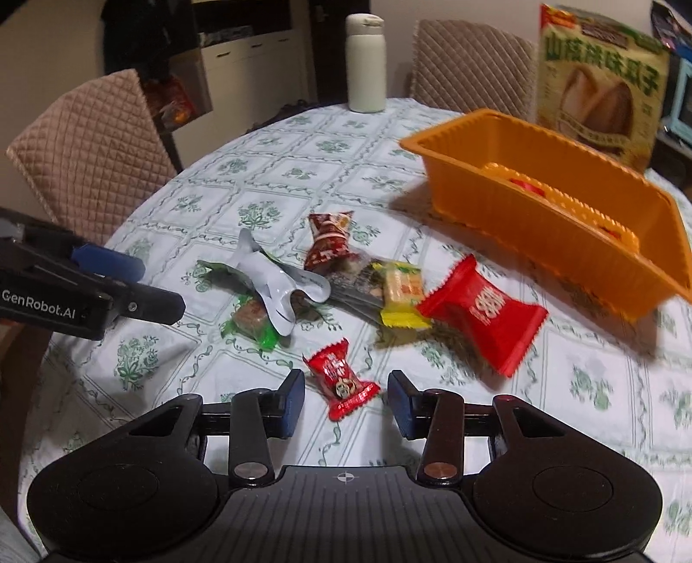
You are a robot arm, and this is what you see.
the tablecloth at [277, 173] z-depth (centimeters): 35.9
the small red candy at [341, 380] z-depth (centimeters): 16.7
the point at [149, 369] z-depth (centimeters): 19.3
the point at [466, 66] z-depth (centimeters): 83.9
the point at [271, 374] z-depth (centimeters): 18.9
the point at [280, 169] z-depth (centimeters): 36.8
